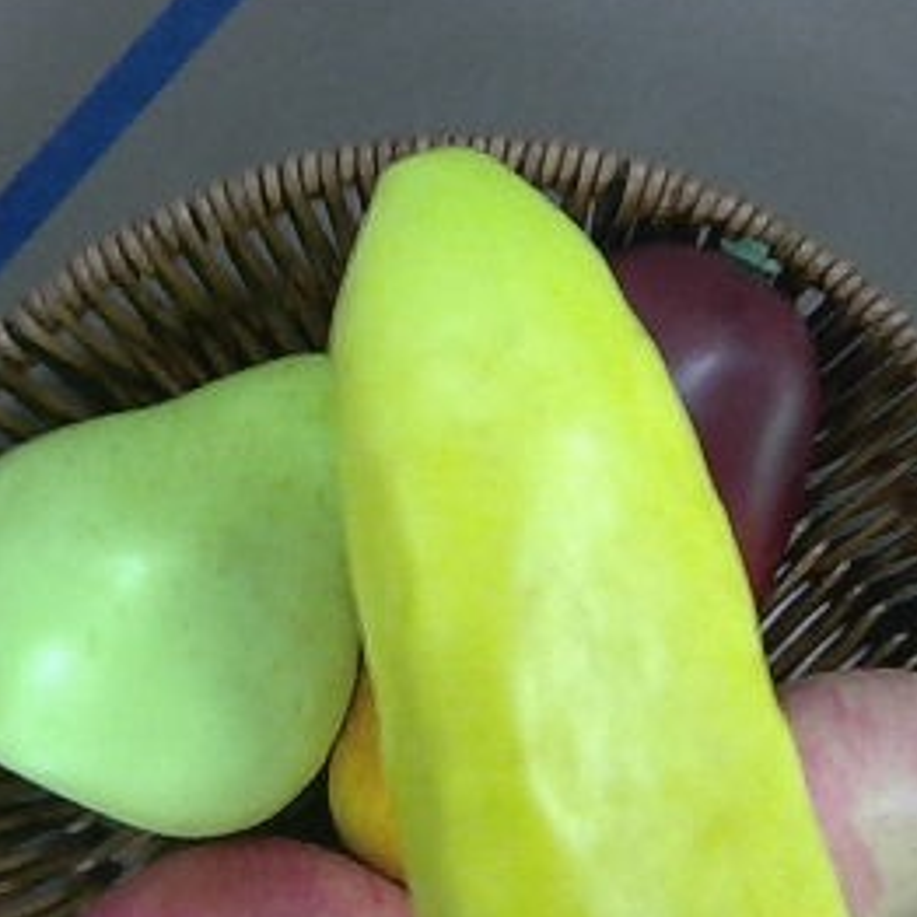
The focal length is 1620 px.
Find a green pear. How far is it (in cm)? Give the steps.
Pixel: (127, 624)
Edge pixels: (107, 419), (148, 827)
Span in the image = sqrt((148 - 107)^2 + (827 - 419)^2) = 410 px
Physical span ≈ 6.6 cm
Distance = focal length * physical span / span in the image = 1620 * 6.6 / 410 = 26.1 cm
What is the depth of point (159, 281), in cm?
28.6
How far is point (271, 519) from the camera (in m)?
0.26
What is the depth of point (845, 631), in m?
0.32
